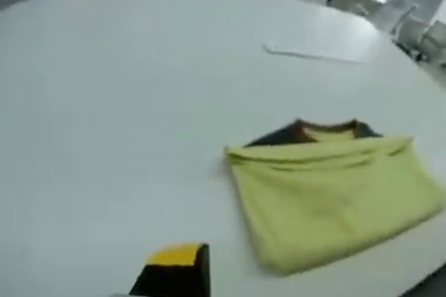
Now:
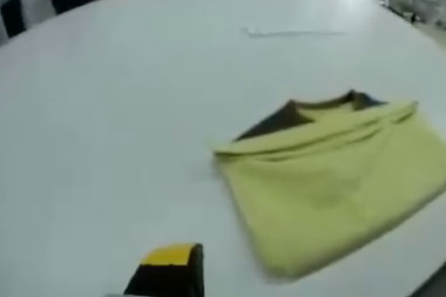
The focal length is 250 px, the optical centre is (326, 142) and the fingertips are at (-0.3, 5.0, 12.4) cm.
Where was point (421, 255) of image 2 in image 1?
[401, 271]
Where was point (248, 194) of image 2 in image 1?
[252, 196]
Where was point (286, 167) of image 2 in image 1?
[289, 177]
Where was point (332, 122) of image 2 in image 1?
[333, 145]
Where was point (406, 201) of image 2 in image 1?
[392, 223]
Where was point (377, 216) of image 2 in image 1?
[365, 232]
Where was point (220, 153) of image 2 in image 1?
[232, 155]
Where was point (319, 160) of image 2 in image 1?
[318, 176]
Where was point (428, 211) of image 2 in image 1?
[411, 235]
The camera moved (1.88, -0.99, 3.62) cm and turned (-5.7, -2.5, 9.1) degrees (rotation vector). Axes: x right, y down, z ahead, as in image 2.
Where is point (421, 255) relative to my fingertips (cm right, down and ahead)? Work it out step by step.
Match in image 1: (401, 271)
Lens distortion: too large to triangulate
Estimated depth ≈ 27.1 cm
Right of the camera ≈ 11.8 cm
Down from the camera ≈ 14.0 cm
Offset = (right, down, depth) - fingertips = (11.8, 14.0, 27.1) - (-0.3, 5.0, 12.4) = (12.1, 9.0, 14.7) cm
Would closing now pinch that exact spot? no
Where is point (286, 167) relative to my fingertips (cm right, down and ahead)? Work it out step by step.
Match in image 1: (289, 177)
Lens distortion: small
Corrected for the turn = (289, 177) rotated by (5.7, 2.5, -9.1) degrees = (304, 156)
Shift in x = 304 - 286 = 18 px
Pixels from centre = 304 - 326 = -22 px
Depth = (focal length · move right - pixels from centre · move ahead) / shift = (250 · 1.88 - (-22) · 3.62) / 18 = (470 - (-79.64)) / 18 = 549.64 / 18 = 30.5 cm
Right of the camera = (x - centre x) · depth / focal length = (286 - 326) · 30.5 / 250 = -4.9 cm
Down from the camera = (y - centre y) · depth / focal length = (167 - 142) · 30.5 / 250 = 3.0 cm
Offset = (right, down, depth) - fingertips = (-4.9, 3.0, 30.5) - (-0.3, 5.0, 12.4) = (-4.6, -2.0, 18.1) cm
Would closing now pinch that exact spot? no
